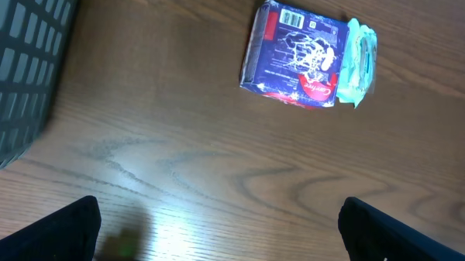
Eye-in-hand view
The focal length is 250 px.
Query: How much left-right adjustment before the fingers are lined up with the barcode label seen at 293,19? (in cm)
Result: Right: 9.8 cm
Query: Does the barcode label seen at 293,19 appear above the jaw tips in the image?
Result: Yes
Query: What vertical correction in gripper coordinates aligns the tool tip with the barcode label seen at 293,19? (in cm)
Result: Up: 4.8 cm
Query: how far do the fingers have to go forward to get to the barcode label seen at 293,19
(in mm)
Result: 283 mm
